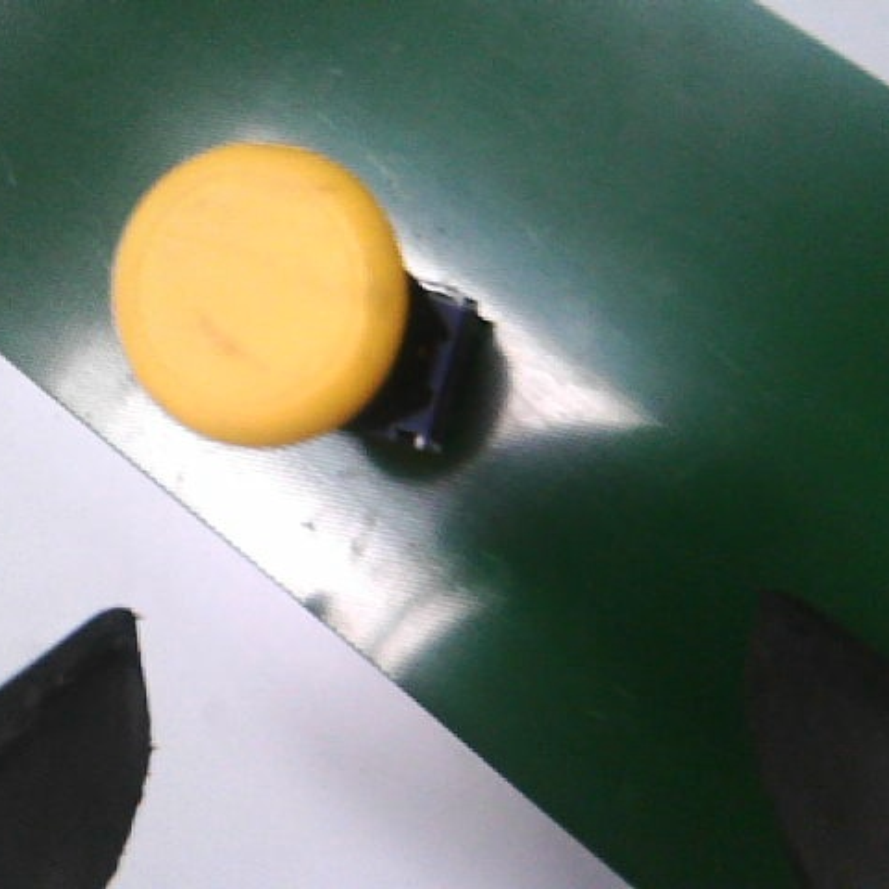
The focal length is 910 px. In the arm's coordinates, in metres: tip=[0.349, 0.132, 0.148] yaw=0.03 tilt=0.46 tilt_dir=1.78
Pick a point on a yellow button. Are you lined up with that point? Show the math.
Yellow button: pixel (260, 282)
Spot straight below the gripper: (492, 614)
Gap right in the picture ≈ -0.023 m
Gap up in the picture ≈ 0.049 m
Picture right, in the arm's axes = (cos(yaw), sin(yaw)) = (cos(0.03), sin(0.03)) = (1.000, 0.030)
Picture up, in the arm's axes = (-sin(yaw), cos(yaw)) = (-0.030, 1.000)
Move = gap right × picture right + gap up × picture up = -0.023 × (1.000, 0.030) + 0.049 × (-0.030, 1.000) = (-0.024, 0.048) m
Goal = tip + move = (0.349, 0.132) + (-0.024, 0.048) = (0.325, 0.180) m
Length of the move = √((-0.024)² + 0.048²) = 0.054 m
Lined up (within 0.02 m)? 0.054 ≥ 0.02, so no
